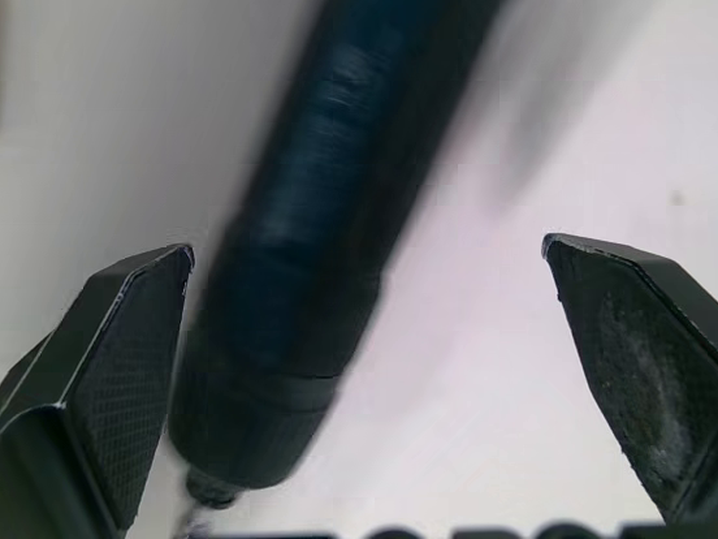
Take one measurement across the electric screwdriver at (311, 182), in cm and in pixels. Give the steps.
Physical size ≈ 3.2 cm
Edge pixels: (259, 159), (403, 223)
Size in pixels = √((403 − 259)² + (223 − 159)²) = 158 px
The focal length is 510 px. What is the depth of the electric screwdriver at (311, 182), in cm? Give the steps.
Distance from the camera = focal length × physical size / size in pixels = 510 × 3.2 / 158 = 10.3 cm
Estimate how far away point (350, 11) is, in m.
0.09
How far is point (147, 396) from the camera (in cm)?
7.8
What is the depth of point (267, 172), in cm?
10.2
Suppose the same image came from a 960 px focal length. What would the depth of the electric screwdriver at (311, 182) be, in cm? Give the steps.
Distance from the camera = focal length × physical size / size in pixels = 960 × 3.2 / 158 = 19.4 cm
